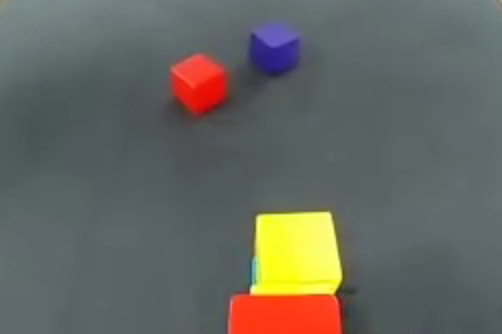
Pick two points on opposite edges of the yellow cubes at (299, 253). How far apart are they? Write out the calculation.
True size: about 3.2 cm
Opposite edges: (255, 253), (339, 253)
Apparent size = 339 - 255 = 84 px
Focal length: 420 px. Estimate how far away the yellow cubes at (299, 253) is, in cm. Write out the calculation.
Depth = focal length * true size / apparent size = 420 * 3.2 / 84 = 16.0 cm
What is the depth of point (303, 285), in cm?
15.1
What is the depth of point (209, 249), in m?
0.249
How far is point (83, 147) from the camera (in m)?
0.282
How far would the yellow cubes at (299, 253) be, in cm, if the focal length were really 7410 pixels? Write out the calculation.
Depth = focal length * true size / apparent size = 7410 * 3.2 / 84 = 282.3 cm
